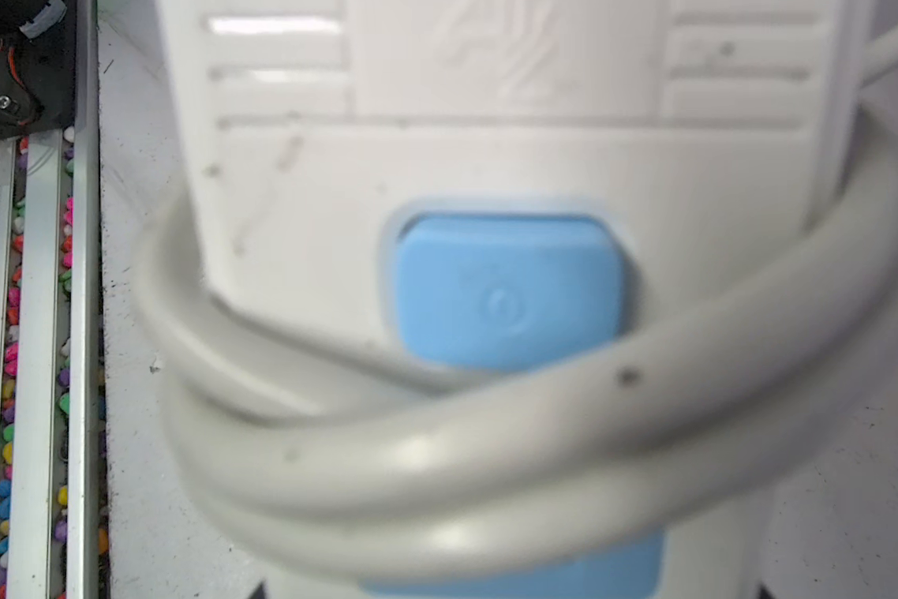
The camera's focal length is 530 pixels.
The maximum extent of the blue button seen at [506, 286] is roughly 2.2 cm.
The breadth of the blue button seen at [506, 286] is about 1.4 cm.
